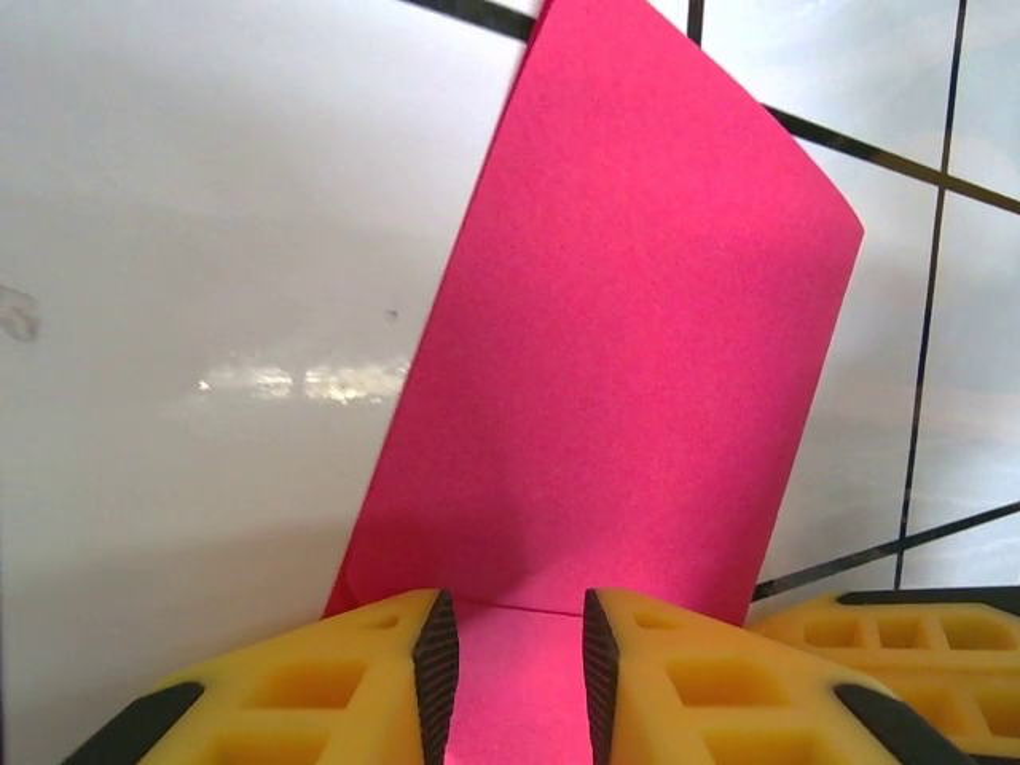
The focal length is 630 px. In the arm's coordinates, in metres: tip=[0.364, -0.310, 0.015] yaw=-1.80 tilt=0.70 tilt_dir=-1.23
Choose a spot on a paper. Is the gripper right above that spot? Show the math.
Paper: at (600, 415)
Spot straight below the gripper: (490, 598)
Gap right in the image ≈ 0.021 m
Gap up in the image ≈ 0.028 m
Image right, in the arm's axes = (cos(yaw), sin(yaw)) = (cos(-1.80), sin(-1.80)) = (-0.227, -0.974)
Image up, in the arm's axes = (-sin(yaw), cos(yaw)) = (0.974, -0.227)
Move = gap right · image right + gap up · image up = 0.021 · (-0.227, -0.974) + 0.028 · (0.974, -0.227) = (0.023, -0.027) m
New position = tip + move = (0.364, -0.310) + (0.023, -0.027) = (0.387, -0.337) m
Length of the move = √(0.023² + (-0.027)²) = 0.035 m
Lined up (within 0.02 m)? 0.035 ≥ 0.02, so no
